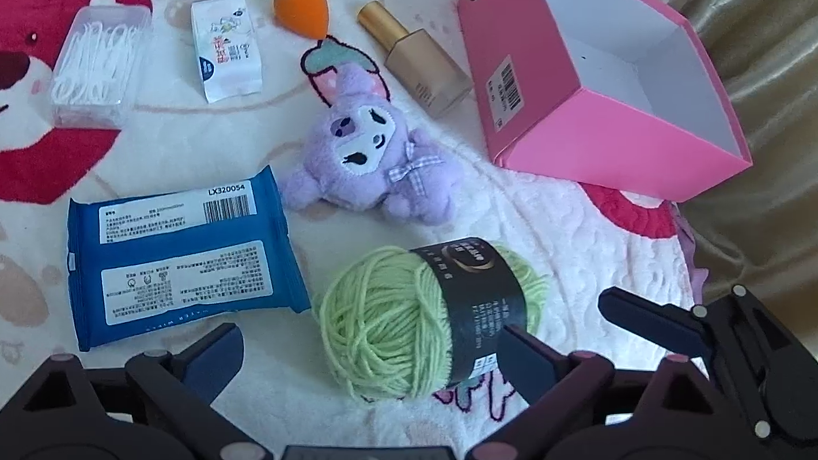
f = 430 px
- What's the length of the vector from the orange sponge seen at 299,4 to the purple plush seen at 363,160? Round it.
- approximately 14 cm
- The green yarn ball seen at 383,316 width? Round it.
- approximately 6 cm
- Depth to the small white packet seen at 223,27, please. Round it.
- approximately 27 cm
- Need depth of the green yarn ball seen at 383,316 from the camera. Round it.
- approximately 18 cm
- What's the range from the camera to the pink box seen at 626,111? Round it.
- approximately 24 cm
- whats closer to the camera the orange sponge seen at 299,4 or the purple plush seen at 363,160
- the purple plush
